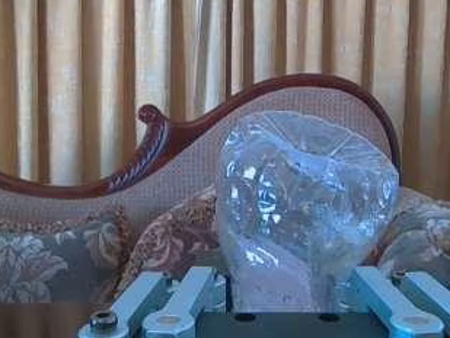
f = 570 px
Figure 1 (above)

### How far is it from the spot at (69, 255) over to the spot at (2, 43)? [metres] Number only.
1.11

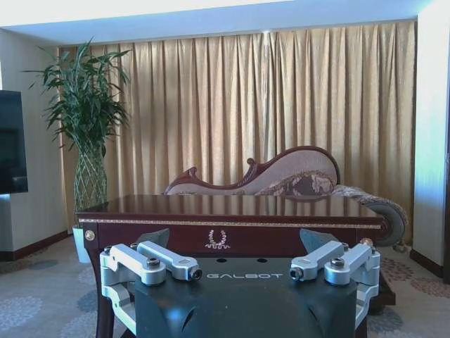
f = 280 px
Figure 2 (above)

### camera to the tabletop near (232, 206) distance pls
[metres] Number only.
1.18

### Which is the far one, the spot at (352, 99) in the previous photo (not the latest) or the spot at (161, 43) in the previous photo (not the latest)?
spot at (161, 43) in the previous photo (not the latest)

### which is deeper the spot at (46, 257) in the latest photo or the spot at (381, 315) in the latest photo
spot at (46, 257) in the latest photo

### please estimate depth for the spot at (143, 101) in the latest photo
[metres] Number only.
3.27

